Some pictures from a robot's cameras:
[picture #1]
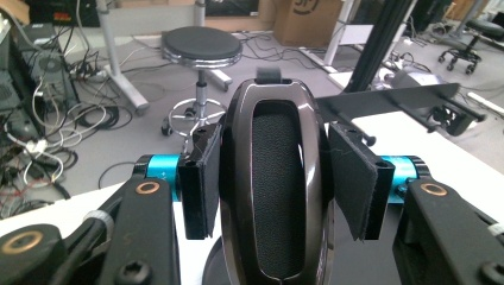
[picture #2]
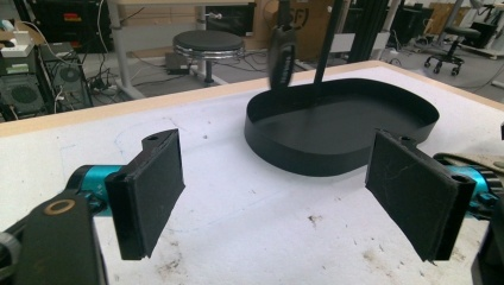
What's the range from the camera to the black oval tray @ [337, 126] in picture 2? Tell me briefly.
The camera is 364 mm from the black oval tray @ [337, 126] in picture 2.

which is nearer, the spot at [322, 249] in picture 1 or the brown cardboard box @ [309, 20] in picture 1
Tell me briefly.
The spot at [322, 249] in picture 1 is closer.

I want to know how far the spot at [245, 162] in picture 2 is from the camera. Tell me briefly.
279 mm or so.

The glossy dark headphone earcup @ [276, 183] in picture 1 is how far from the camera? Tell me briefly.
Roughly 93 mm from the viewpoint.

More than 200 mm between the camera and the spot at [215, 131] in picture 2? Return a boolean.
true

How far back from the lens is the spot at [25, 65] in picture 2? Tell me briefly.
1104 mm, roughly.

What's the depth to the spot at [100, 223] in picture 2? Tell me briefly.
I'd estimate 198 mm.

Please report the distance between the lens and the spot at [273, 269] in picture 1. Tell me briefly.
Roughly 89 mm from the viewpoint.

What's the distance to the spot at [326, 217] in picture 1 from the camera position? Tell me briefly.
Around 95 mm.

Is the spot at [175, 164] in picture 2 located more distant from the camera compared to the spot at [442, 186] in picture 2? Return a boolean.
true

